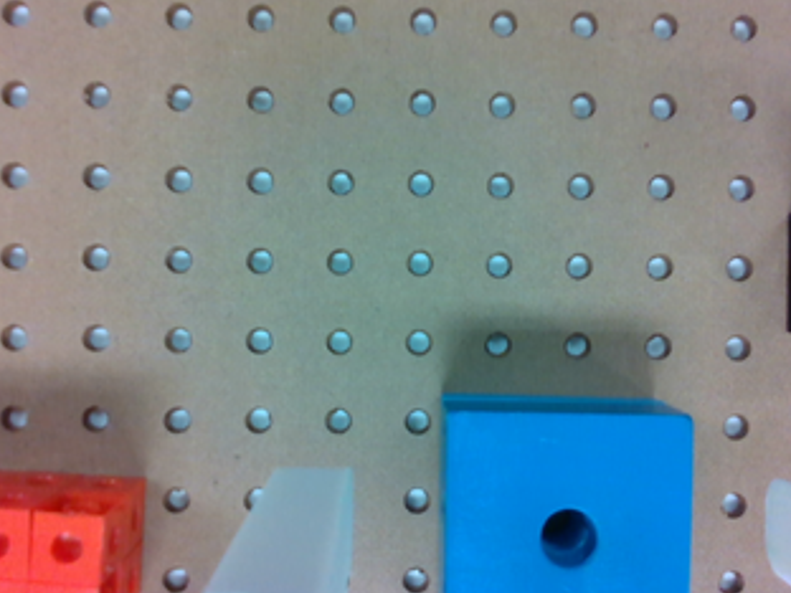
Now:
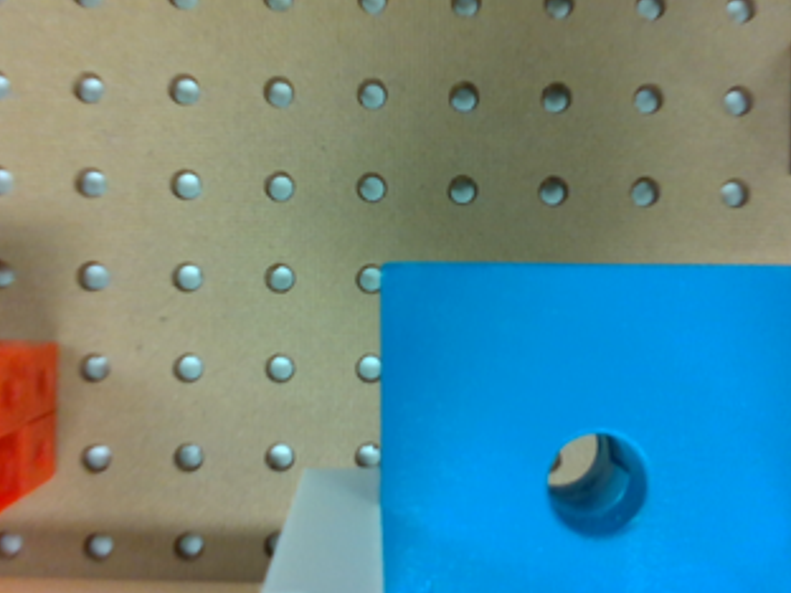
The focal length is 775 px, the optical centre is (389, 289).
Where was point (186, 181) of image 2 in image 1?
[259, 336]
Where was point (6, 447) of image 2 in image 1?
[109, 586]
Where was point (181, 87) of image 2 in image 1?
[257, 258]
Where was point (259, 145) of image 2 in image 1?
[322, 307]
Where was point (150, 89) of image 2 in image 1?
[232, 260]
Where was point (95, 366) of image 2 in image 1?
[176, 497]
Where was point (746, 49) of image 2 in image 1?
[745, 224]
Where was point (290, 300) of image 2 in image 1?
[347, 440]
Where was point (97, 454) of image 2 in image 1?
[176, 576]
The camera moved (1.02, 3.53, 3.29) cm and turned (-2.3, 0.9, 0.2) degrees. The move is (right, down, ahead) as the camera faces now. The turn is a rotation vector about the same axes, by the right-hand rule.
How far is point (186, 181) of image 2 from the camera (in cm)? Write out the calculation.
Match in image 1: (259, 336)
Lens distortion: small
Without the rotation = (259, 336) rotated by (2.3, -0.9, -0.2) degrees = (247, 305)
Disparity in y = 305 − 181 = 124 px
Pixels from centre = 305 − 289 = 16 px
Depth = (focal length × move down − pixels from centre × move ahead) ÷ disparity = (775 × 3.53 − 16 × 3.29) ÷ 124 = (2735.75 − 52.64) ÷ 124 = 2683.11 ÷ 124 = 21.6 cm
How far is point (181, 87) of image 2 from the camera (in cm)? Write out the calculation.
Match in image 1: (257, 258)
Lens distortion: small
Without the rotation = (257, 258) rotated by (2.3, -0.9, -0.2) degrees = (244, 227)
Disparity in y = 227 − 87 = 140 px
Pixels from centre = 227 − 289 = -62 px
Depth = (focal length × move down − pixels from centre × move ahead) ÷ disparity = (775 × 3.53 − (-62) × 3.29) ÷ 140 = (2735.75 − (-203.98)) ÷ 140 = 2939.73 ÷ 140 = 21.0 cm
